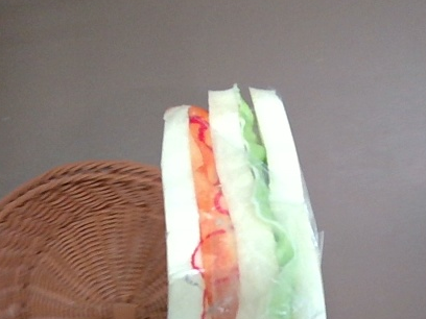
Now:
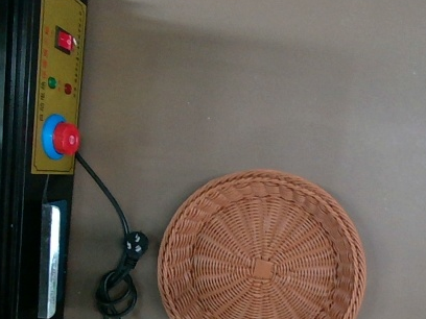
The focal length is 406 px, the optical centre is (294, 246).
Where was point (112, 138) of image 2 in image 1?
out of view
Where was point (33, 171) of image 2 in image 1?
out of view
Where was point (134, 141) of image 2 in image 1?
out of view
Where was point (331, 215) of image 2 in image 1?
hidden
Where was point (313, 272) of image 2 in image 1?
hidden
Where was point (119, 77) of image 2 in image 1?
out of view
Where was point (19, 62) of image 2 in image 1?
out of view
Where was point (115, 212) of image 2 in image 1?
out of view
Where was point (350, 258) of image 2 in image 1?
hidden
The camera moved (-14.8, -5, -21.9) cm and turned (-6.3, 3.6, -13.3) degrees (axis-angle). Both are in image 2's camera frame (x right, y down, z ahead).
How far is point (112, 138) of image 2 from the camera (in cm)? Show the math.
In image 1: out of view, so can't triangulate
Estimated depth ≈ 59.1 cm
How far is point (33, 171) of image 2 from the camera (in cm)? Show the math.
In image 1: out of view, so can't triangulate
Estimated depth ≈ 49.3 cm
